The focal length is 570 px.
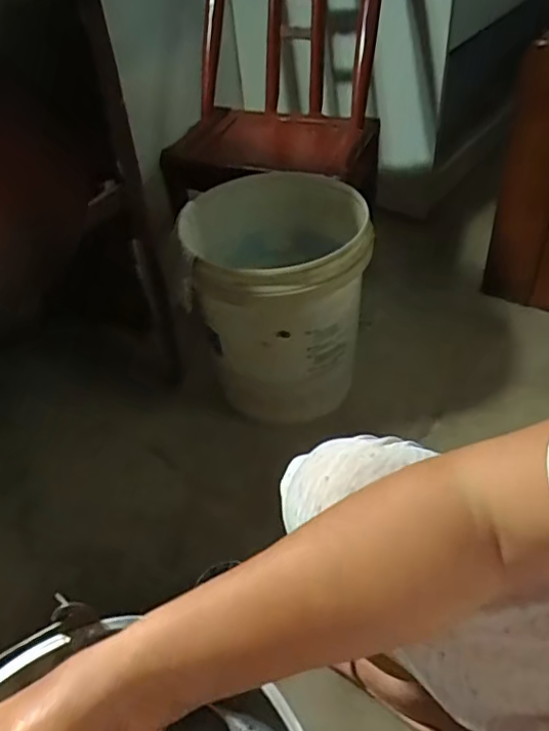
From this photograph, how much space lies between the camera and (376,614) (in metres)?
0.297

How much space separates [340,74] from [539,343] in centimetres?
70.3

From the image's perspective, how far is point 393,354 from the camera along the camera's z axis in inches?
45.38

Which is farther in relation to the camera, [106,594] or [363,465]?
[106,594]

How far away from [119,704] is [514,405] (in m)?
0.891

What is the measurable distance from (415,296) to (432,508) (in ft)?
3.057

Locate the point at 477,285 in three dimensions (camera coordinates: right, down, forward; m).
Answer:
(0.473, -0.187, 1.334)

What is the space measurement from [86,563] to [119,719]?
0.570 metres

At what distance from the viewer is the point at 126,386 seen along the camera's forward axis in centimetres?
103.5

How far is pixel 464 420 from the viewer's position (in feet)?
3.244

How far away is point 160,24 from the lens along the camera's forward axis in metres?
1.100

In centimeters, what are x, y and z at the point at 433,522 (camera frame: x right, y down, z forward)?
(8.3, 8.2, 30.0)

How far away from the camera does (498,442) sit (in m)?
0.321

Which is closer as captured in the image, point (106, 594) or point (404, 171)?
point (106, 594)

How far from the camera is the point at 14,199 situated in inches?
34.08

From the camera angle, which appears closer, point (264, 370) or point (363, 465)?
point (363, 465)

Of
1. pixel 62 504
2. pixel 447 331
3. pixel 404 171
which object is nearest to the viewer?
pixel 62 504

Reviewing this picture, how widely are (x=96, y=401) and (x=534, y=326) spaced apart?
0.880m

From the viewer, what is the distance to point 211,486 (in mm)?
866

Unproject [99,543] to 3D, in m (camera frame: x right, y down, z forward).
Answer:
(-0.249, 0.254, 0.819)

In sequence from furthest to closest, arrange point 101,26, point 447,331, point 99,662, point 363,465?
point 447,331, point 101,26, point 363,465, point 99,662

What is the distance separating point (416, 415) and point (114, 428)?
578 mm

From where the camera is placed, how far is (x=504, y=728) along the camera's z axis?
1.231 feet
